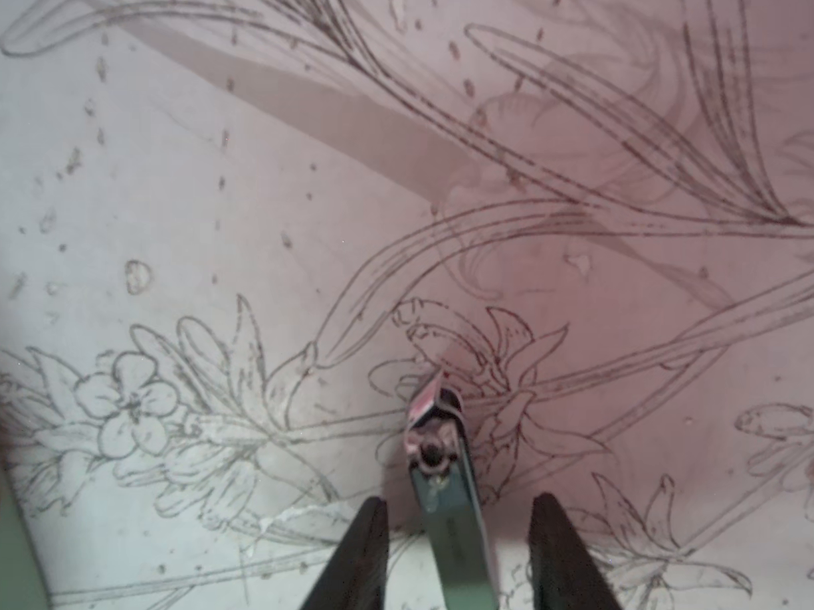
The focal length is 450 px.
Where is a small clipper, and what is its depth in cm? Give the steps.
Location: (453, 527)
Edges: (419, 506), (478, 495)
Size in pixels = sqrt((478 - 419)^2 + (506 - 495)^2) = 60 px
Physical size ≈ 1.2 cm
Depth = focal length * physical size / size in pixels = 450 * 1.2 / 60 = 9.0 cm
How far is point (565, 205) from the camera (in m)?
0.087
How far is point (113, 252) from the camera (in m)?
0.087
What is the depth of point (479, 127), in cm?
8.4
